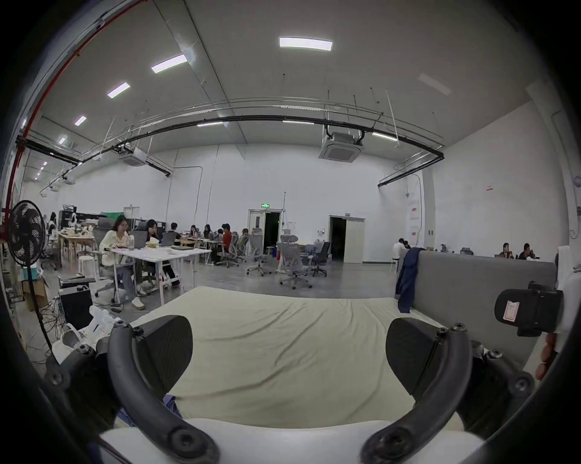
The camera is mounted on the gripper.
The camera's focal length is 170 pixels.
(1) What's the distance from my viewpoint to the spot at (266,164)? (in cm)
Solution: Maybe 749.0 centimetres.
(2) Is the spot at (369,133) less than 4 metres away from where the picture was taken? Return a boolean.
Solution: False
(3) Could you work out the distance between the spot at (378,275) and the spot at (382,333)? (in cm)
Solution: Approximately 485.4 centimetres.
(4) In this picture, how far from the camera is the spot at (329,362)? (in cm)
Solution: Approximately 62.3 centimetres.
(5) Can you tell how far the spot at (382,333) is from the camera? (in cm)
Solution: It's about 83.4 centimetres away.
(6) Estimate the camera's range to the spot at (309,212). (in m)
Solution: Depth: 7.443 metres.
